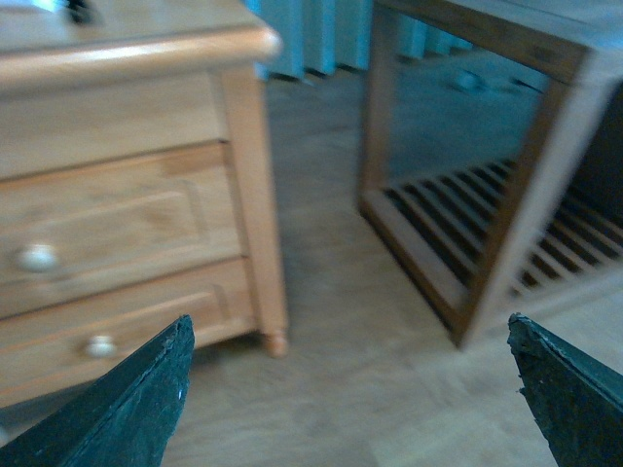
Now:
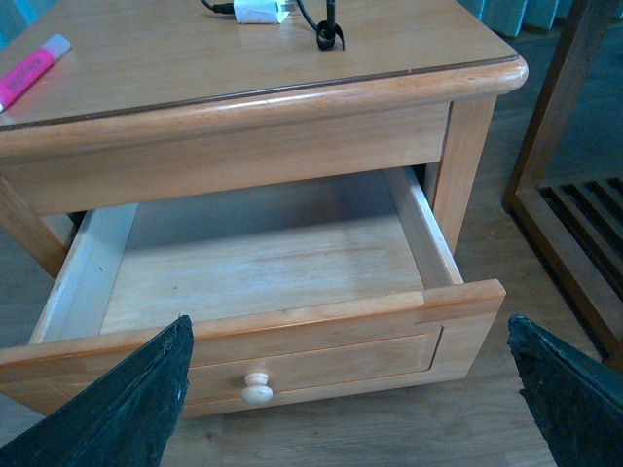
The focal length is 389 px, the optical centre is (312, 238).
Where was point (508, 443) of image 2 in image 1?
[371, 430]
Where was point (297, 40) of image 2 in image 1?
[55, 22]
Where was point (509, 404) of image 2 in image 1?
[369, 392]
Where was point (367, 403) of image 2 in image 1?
[228, 421]
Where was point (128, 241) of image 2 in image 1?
out of view
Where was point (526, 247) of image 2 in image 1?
[379, 244]
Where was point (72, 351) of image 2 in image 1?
out of view
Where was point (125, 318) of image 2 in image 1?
out of view
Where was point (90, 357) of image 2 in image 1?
out of view
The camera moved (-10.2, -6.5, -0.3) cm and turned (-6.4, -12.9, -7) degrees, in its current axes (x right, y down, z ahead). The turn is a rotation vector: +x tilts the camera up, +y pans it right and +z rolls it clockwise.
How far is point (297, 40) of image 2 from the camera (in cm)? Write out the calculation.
In image 1: (55, 22)
Lens distortion: small
Without the rotation = (55, 22) rotated by (6.4, 12.9, 7) degrees = (181, -35)
Parallax in x = 181 − 297 = -116 px
Pixels from centre = 181 − 312 = -131 px
Depth = (focal length × move right − pixels from centre × move ahead) / parallax = (389 × (-10.2) − (-131) × (-0.3)) / (-116) = (-3967.8 − 39.3) / (-116) = -4007.1 / (-116) = 34.5 cm
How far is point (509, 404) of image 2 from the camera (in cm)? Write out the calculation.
In image 1: (369, 392)
Lens distortion: small
Without the rotation = (369, 392) rotated by (6.4, 12.9, 7) degrees = (441, 362)
Parallax in x = 441 − 509 = -68 px
Pixels from centre = 441 − 312 = 129 px
Depth = (focal length × move right − pixels from centre × move ahead) / parallax = (389 × (-10.2) − 129 × (-0.3)) / (-68) = (-3967.8 − (-38.7)) / (-68) = -3929.1 / (-68) = 57.8 cm
